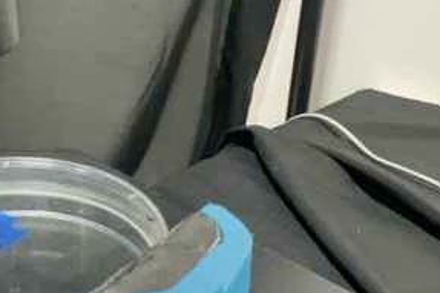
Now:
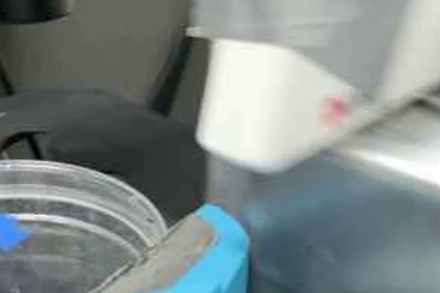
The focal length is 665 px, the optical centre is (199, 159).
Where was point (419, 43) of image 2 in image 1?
out of view
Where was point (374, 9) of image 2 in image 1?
out of view
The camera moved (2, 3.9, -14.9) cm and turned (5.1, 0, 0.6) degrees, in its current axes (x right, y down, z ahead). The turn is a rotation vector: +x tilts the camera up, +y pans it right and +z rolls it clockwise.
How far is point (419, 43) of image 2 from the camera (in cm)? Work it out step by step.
Same point in image 1: out of view, so can't triangulate
Depth by eye ≈ 16.4 cm
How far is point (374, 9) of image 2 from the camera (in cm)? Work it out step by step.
Same point in image 1: out of view, so can't triangulate
Depth by eye ≈ 13.8 cm
